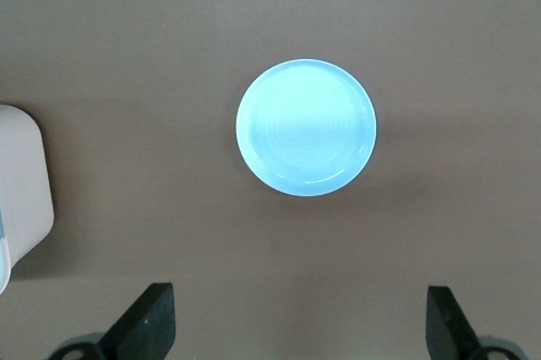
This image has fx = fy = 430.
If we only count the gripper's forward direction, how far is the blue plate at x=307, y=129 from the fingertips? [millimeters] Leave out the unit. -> 427
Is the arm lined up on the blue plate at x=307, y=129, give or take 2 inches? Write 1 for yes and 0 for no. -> 1
